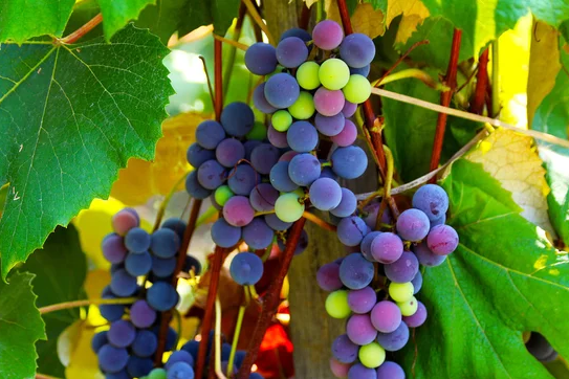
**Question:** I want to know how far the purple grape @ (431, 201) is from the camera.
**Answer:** 17.2 in

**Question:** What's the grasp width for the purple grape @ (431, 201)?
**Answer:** 0.6 in

